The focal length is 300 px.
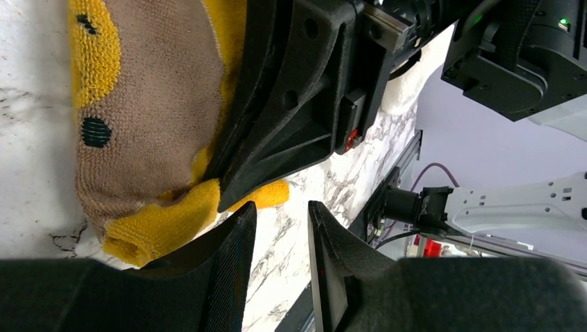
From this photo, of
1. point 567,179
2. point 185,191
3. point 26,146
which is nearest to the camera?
point 26,146

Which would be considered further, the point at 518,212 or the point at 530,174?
the point at 530,174

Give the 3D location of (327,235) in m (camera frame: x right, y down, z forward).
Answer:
(0.010, 0.021, 0.097)

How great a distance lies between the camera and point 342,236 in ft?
0.316

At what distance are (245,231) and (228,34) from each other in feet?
0.353

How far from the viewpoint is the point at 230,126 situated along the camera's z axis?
159 mm

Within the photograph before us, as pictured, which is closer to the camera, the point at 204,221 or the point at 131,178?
the point at 131,178

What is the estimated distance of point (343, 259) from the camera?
0.075 meters

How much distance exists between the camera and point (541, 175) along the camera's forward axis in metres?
0.700

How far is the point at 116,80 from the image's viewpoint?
0.115 meters

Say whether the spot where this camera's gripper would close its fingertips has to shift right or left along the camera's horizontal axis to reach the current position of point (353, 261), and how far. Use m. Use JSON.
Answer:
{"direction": "right", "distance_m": 0.022}

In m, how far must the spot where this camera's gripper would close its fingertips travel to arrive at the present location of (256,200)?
0.052

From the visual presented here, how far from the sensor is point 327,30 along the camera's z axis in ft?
0.368

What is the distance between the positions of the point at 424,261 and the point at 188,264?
57 millimetres

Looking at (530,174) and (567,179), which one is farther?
(530,174)

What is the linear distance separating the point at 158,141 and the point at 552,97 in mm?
230

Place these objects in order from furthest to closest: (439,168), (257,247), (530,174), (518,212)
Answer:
(439,168), (530,174), (518,212), (257,247)

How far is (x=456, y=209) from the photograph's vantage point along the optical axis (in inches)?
18.91

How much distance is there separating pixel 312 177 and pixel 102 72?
0.767 ft

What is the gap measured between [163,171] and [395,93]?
15.70 inches

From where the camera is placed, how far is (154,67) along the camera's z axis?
0.128 m

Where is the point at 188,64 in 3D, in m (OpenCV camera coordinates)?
(-0.052, -0.051, 0.143)

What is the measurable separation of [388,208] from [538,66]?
0.429 meters

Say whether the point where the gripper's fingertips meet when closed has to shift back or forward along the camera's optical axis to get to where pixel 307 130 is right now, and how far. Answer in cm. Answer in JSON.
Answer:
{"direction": "forward", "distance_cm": 2.5}

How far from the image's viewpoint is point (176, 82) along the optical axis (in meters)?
0.141

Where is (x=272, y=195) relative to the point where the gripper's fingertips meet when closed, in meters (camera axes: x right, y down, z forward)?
(-0.009, -0.001, 0.057)

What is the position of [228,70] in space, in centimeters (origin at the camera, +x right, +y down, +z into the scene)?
(-3.7, -5.5, 16.5)
